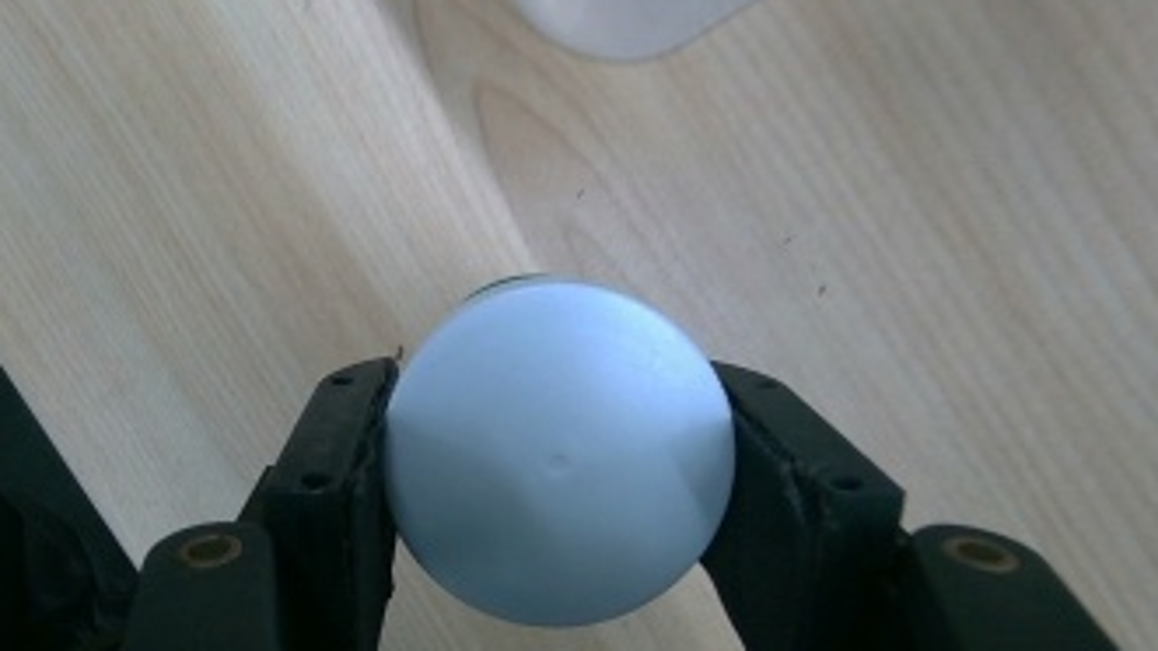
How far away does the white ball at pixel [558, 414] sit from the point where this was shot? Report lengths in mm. 84 millimetres.
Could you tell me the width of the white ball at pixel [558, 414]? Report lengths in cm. 4.0 centimetres.
